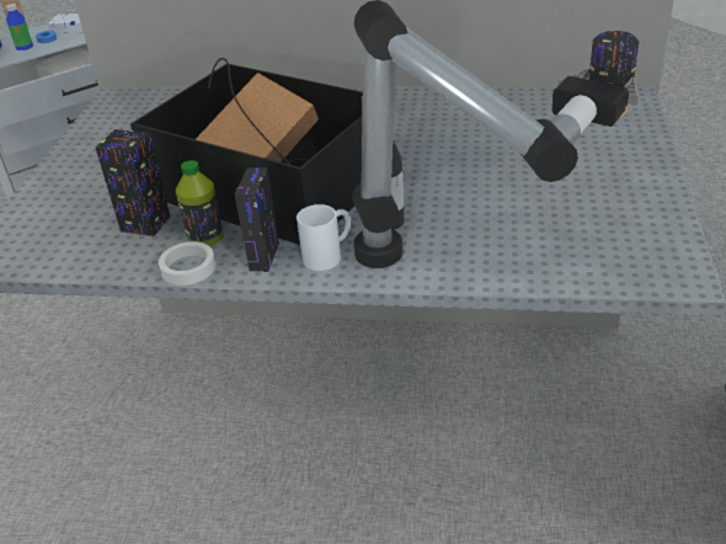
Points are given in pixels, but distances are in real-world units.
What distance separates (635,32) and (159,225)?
45.18 inches

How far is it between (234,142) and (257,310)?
103.8 centimetres

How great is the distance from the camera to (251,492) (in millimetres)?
2050

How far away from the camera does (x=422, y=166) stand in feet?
5.672

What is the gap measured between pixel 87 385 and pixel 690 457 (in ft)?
5.404

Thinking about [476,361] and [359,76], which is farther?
[476,361]

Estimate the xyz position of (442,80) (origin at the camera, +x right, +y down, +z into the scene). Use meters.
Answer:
(0.117, -0.281, 1.212)

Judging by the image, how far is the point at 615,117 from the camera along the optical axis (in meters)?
1.292

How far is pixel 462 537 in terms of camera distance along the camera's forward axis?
6.272ft

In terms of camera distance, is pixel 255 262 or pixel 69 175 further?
pixel 69 175

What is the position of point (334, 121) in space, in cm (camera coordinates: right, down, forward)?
(-6.0, -31.4, 171.9)

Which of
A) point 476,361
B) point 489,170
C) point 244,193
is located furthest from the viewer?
point 476,361

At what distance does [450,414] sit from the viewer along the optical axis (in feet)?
7.244

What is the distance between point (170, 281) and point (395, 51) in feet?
1.887

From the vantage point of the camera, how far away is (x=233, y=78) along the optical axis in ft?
5.911

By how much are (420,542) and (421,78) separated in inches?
44.89

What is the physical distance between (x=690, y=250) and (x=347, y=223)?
0.610 metres

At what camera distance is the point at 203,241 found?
154.3 centimetres

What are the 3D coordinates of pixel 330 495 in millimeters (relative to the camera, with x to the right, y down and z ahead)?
(-80, 548, 2028)

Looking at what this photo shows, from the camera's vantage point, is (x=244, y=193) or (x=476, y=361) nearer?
(x=244, y=193)

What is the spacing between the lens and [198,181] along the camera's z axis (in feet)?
4.872

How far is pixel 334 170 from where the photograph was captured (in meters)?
1.520

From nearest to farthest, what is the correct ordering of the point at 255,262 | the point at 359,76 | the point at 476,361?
the point at 255,262 < the point at 359,76 < the point at 476,361
